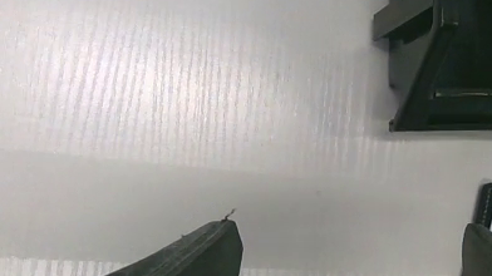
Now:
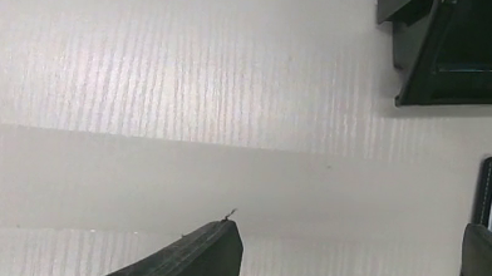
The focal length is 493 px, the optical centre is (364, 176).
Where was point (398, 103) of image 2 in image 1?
[392, 128]
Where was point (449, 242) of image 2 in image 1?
[444, 272]
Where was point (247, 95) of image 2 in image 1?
[231, 116]
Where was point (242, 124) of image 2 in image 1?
[225, 147]
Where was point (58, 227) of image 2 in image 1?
[23, 256]
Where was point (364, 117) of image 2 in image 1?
[356, 139]
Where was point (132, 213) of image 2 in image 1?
[104, 241]
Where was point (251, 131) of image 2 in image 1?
[235, 153]
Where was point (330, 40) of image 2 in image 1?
[322, 57]
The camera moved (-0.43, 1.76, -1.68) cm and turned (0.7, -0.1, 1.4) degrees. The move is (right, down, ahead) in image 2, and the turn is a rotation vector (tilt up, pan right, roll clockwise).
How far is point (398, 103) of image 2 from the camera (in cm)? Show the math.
Same point in image 1: (392, 128)
Lens distortion: small
Corrected for the turn = (392, 128) rotated by (-0.7, 0.1, -1.4) degrees = (392, 133)
Parallax in y = 133 - 103 = 30 px
Pixels from centre = 133 - 176 = -43 px
Depth = (focal length * move down - pixels from centre * move ahead) / parallax = (493 * 1.76 - (-43) * (-1.68)) / 30 = (867.68 - 72.24) / 30 = 795.44 / 30 = 26.5 cm
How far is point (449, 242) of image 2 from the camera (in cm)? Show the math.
Same point in image 1: (444, 272)
Lens distortion: small
Corrected for the turn = (444, 272) rotated by (-0.7, 0.1, -1.4) degrees = (447, 276)
Parallax in y = 276 - 242 = 34 px
Pixels from centre = 276 - 176 = 100 px
Depth = (focal length * move down - pixels from centre * move ahead) / parallax = (493 * 1.76 - 100 * (-1.68)) / 34 = (867.68 - (-168)) / 34 = 1035.68 / 34 = 30.5 cm
